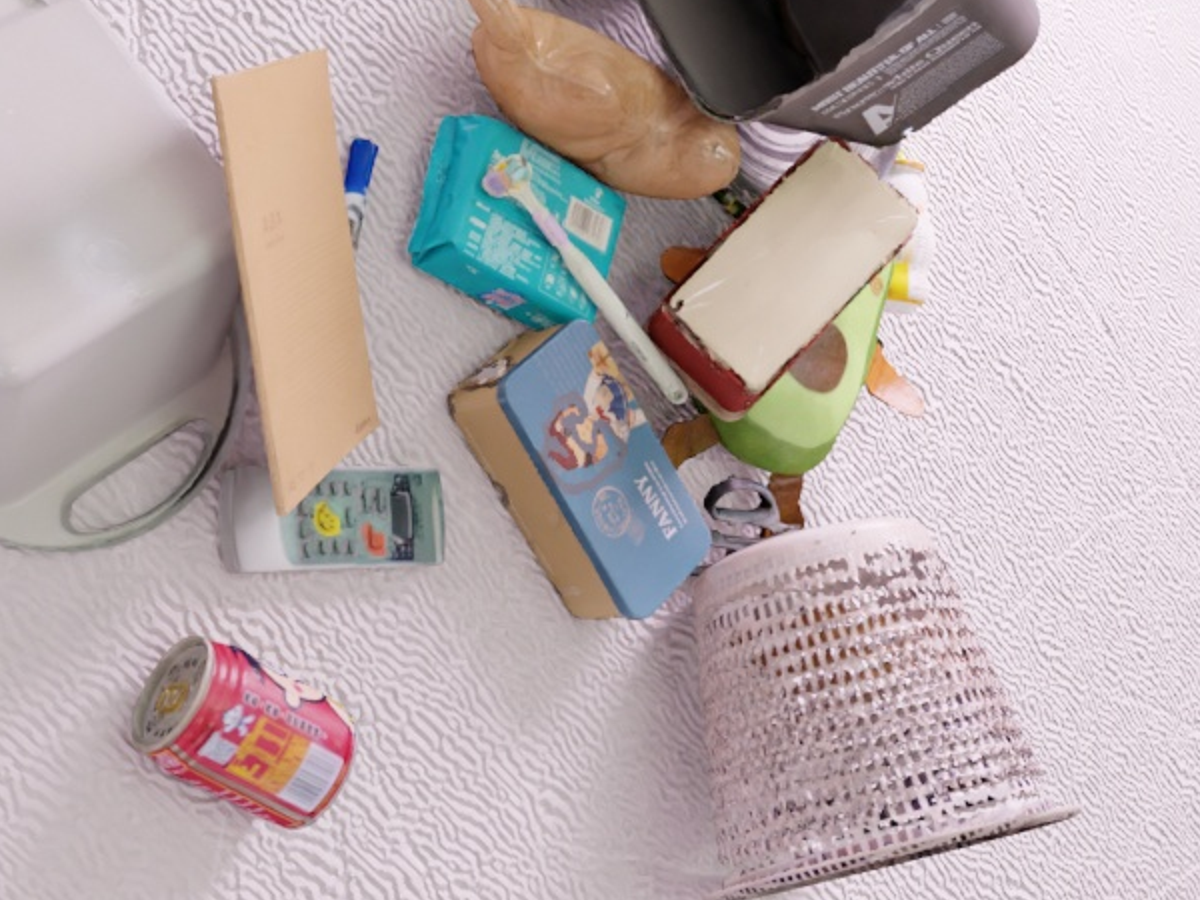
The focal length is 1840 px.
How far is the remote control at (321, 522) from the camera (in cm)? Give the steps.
Edge pixels: (218, 518), (443, 518)
True size across the line of sight: about 12.1 cm
Size in pixels = 443 - 218 = 225 px
Depth = focal length * true size / size in pixels = 1840 * 12.1 / 225 = 99.0 cm
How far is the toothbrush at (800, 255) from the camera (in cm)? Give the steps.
Edge pixels: (719, 354), (886, 188)
True size across the line of sight: about 16.4 cm
Size in pixels = sqrt((886 - 719)^2 + (354 - 188)^2) = 235 px
Depth = focal length * true size / size in pixels = 1840 * 16.4 / 235 = 128.4 cm
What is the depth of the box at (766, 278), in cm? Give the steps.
Edge pixels: (684, 374), (882, 176)
True size across the line of sight: about 17.0 cm
Size in pixels = sqrt((882 - 684)^2 + (374 - 176)^2) = 280 px
Depth = focal length * true size / size in pixels = 1840 * 17.0 / 280 = 111.7 cm
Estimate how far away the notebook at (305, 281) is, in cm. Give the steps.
Edge pixels: (264, 62), (323, 480)
True size across the line of sight: about 21.2 cm
Size in pixels = sqrt((323 - 264)^2 + (480 - 62)^2) = 422 px
Depth = focal length * true size / size in pixels = 1840 * 21.2 / 422 = 92.4 cm
